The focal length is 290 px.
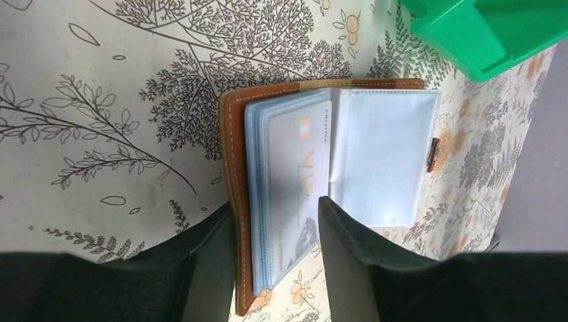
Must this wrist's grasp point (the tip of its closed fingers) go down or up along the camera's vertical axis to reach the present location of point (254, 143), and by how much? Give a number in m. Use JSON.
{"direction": "up", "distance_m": 0.027}

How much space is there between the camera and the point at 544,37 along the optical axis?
0.203 m

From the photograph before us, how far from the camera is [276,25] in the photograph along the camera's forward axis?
0.135 meters

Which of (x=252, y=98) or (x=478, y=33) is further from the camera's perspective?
(x=478, y=33)

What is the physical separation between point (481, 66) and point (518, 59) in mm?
26

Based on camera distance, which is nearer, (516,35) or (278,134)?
(278,134)

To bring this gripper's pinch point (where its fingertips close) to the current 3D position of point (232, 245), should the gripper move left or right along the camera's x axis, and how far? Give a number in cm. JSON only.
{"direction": "left", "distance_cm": 1.9}

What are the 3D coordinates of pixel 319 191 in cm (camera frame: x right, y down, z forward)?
(2.0, 1.6, 16.6)

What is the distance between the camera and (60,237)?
4.06 inches

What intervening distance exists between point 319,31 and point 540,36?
17.5 cm

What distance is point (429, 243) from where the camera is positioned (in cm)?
35.6

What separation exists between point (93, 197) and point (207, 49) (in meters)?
0.072

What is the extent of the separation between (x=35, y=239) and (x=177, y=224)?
4.9 centimetres

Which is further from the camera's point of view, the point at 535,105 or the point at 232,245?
the point at 535,105

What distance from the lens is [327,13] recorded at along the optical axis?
0.153 meters

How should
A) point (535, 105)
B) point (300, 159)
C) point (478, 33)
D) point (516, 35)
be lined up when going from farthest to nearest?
point (535, 105) > point (516, 35) > point (478, 33) > point (300, 159)

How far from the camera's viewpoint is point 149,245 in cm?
12.6

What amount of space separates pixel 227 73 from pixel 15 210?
0.090 metres

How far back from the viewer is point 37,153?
93 mm

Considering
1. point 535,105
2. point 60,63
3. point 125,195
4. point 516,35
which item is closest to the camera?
point 60,63

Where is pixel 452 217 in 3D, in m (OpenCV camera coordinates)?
(0.226, 0.071, 0.386)

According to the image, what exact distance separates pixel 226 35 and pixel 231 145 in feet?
0.157

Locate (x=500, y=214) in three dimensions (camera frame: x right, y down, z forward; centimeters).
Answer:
(43.6, 10.2, 57.9)

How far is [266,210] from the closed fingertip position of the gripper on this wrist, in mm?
24

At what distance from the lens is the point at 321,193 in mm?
169

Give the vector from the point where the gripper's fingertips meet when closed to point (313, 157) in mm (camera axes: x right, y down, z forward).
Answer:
(17, -22, 2)

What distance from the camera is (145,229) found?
123mm
